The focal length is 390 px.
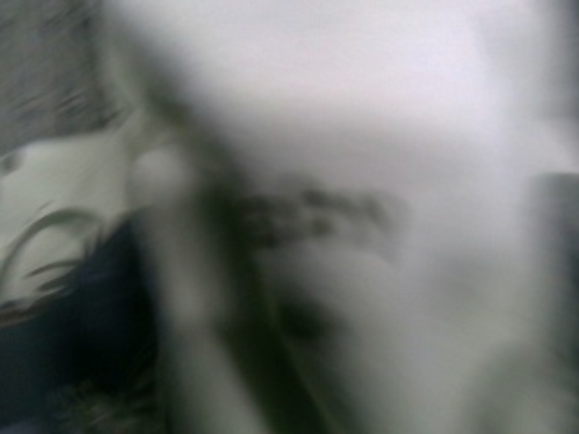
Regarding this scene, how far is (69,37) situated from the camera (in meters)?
0.129

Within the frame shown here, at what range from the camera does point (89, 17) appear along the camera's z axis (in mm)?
131

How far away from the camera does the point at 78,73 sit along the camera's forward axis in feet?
0.423

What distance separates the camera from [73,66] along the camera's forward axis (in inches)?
5.07

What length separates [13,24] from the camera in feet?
0.413

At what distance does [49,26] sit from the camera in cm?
12.8

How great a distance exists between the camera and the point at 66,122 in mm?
127
